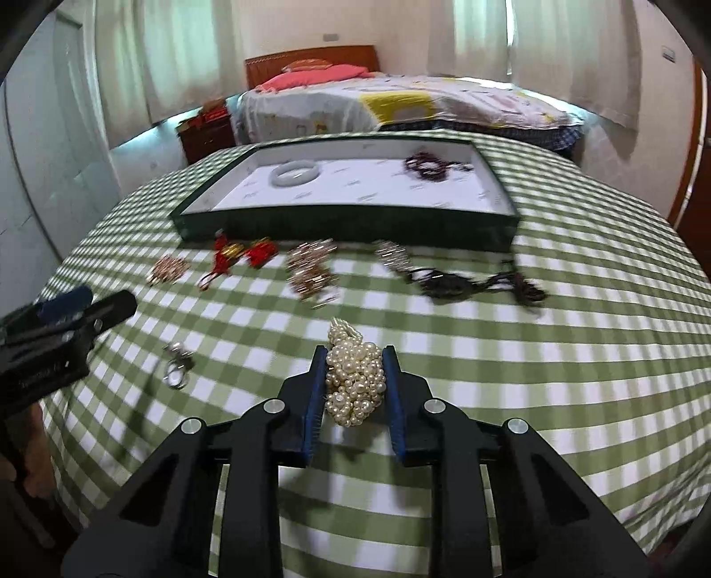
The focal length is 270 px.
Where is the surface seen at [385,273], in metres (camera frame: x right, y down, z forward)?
(0.021, -0.010, 0.194)

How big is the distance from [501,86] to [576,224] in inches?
71.00

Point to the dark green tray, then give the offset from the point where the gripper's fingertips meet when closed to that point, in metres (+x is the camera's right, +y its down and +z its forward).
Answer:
(355, 223), offset (-0.001, -0.085, 0.077)

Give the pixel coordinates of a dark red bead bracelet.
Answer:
[428,165]

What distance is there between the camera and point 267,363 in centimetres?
14.9

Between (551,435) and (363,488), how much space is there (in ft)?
0.32

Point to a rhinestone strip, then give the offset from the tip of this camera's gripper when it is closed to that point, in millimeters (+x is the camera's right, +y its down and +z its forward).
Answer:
(394, 256), offset (27, -58, 66)

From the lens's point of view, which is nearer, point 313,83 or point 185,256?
point 185,256

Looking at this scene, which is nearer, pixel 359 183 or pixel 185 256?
pixel 185 256

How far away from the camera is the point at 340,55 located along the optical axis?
201.0 centimetres

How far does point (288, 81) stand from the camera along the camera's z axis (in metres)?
1.65

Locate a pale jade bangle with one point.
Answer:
[293, 173]

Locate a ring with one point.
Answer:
[177, 364]

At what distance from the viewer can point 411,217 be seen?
0.634 ft

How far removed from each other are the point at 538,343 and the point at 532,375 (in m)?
0.02

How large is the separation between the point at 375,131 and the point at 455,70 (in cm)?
168.9

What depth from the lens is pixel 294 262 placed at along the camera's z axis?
195 millimetres

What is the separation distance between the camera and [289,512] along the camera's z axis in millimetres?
89

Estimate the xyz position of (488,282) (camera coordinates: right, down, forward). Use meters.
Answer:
(0.092, -0.003, 0.175)

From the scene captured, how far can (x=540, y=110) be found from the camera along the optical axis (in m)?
0.88

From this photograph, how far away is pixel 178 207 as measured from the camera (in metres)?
0.25

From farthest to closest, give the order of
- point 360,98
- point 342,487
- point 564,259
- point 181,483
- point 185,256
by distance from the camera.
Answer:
point 360,98
point 185,256
point 564,259
point 342,487
point 181,483

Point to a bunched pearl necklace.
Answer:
(355, 381)
